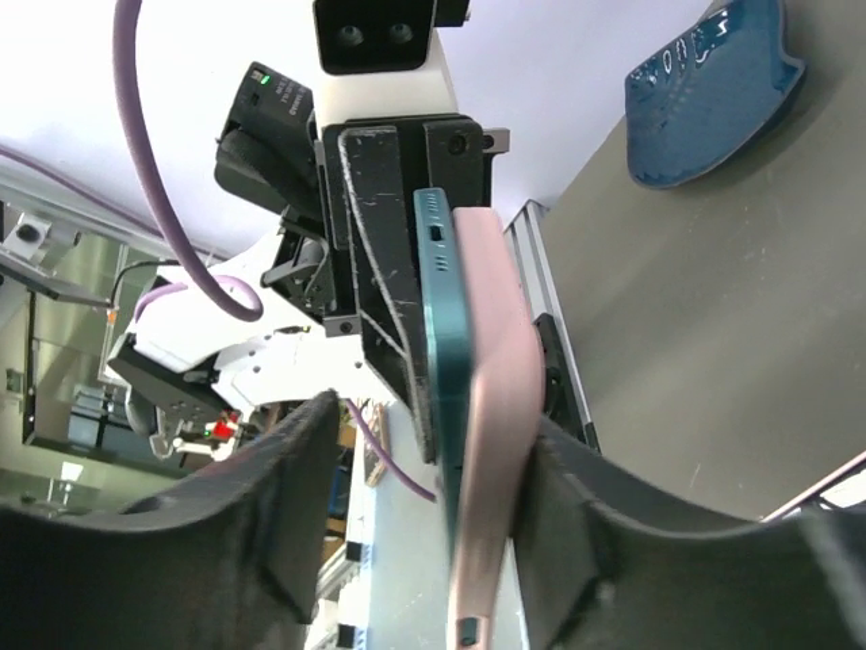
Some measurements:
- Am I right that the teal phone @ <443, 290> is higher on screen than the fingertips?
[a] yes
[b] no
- [a] yes
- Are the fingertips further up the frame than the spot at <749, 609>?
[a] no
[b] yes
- [b] yes
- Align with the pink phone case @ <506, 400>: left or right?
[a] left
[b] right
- [b] right
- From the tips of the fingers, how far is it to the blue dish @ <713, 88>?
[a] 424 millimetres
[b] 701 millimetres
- [a] 424 millimetres
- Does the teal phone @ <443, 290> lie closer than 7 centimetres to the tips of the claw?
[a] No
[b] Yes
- [b] Yes
